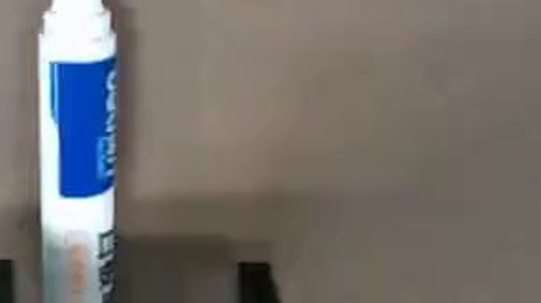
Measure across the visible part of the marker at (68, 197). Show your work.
True size ~ 1.5 cm
Opposite edges: (40, 197), (114, 197)
Size in the image = 114 - 40 = 74 px
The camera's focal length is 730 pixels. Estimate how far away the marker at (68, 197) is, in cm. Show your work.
Depth = focal length * true size / size in the image = 730 * 1.5 / 74 = 14.8 cm
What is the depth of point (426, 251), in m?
0.158
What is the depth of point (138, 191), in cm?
15.9
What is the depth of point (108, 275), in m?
0.150
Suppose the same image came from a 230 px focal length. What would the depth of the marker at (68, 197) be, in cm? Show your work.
Depth = focal length * true size / size in the image = 230 * 1.5 / 74 = 4.7 cm
